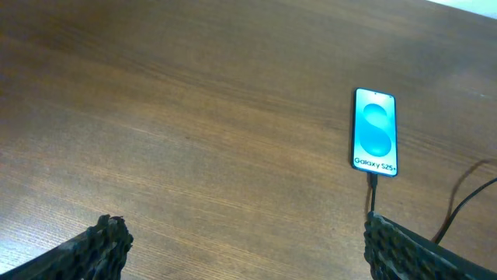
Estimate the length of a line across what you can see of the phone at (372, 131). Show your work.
Physical size ≈ 7.8 cm
Edge pixels: (352, 131), (396, 133)
Size in pixels = √((396 − 352)² + (133 − 131)²) = 44 px
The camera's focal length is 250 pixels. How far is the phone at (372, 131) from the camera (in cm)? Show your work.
Depth = focal length × physical size ÷ size in pixels = 250 × 7.8 ÷ 44 = 44.3 cm
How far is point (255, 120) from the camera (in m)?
0.420
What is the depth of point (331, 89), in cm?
46.2
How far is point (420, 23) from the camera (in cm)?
55.9
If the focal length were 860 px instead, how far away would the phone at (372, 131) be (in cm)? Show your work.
Depth = focal length × physical size ÷ size in pixels = 860 × 7.8 ÷ 44 = 152.5 cm
